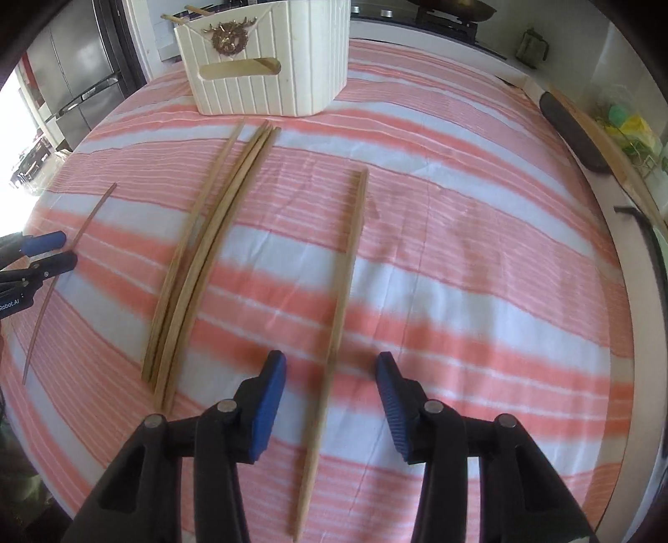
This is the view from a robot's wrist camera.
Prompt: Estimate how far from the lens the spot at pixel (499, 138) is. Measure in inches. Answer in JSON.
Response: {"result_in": 8.2}

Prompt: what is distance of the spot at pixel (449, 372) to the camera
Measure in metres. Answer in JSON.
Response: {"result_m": 0.120}

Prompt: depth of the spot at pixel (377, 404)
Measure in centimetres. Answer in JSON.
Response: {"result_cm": 11.6}

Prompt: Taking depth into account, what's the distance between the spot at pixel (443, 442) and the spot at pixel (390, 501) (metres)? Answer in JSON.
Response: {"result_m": 0.072}

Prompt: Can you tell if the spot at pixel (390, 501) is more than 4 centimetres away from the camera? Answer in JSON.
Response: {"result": true}

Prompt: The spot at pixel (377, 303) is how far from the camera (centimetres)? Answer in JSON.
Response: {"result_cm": 13.7}

